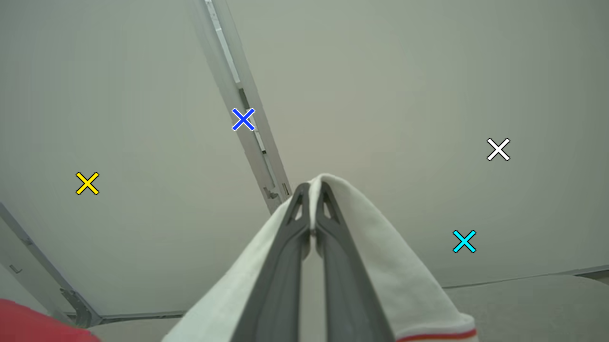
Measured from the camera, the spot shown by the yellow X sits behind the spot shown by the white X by 162 mm.
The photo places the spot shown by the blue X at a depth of 536 mm.
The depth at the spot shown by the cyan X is 585 mm.
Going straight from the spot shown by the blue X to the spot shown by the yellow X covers 522 mm.
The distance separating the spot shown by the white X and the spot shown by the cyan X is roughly 242 mm.
